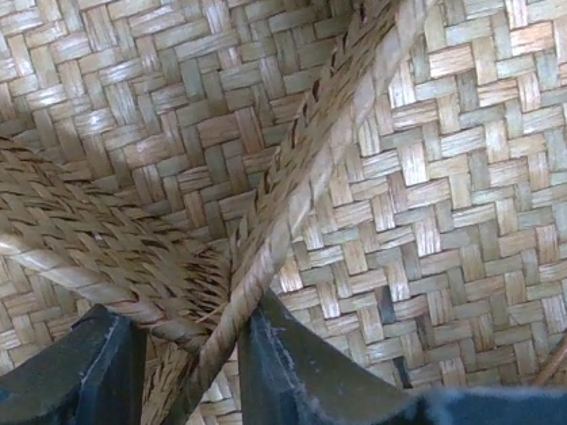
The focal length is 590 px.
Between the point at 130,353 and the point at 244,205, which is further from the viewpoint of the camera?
the point at 244,205

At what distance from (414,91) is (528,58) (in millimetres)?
31

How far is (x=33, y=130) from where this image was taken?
6.21 inches

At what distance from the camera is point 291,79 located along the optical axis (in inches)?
6.31

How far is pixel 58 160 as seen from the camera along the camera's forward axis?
6.29 inches

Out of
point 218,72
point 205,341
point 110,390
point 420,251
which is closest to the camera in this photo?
point 110,390

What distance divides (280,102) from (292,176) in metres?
0.044

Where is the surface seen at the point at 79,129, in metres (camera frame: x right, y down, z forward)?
(-0.058, -0.023, 0.159)

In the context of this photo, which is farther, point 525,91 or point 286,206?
point 525,91

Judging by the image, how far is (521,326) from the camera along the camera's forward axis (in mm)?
185

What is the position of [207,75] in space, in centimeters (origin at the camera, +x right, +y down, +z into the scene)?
(-2.1, -3.7, 15.8)

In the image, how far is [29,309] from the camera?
0.544 ft

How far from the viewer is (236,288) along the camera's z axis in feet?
0.374

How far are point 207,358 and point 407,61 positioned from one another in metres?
0.110

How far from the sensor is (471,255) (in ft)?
0.588

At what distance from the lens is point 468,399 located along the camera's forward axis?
0.116 feet

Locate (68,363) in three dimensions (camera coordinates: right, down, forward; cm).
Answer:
(-3.1, 2.2, 8.1)

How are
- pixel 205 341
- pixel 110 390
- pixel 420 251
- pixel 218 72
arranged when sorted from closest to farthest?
pixel 110 390 < pixel 205 341 < pixel 218 72 < pixel 420 251

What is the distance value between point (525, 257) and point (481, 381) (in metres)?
0.039

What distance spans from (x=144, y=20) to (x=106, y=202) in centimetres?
5.0

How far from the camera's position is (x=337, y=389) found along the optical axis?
0.074 metres

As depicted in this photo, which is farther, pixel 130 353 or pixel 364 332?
pixel 364 332

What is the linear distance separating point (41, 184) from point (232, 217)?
5.4 cm
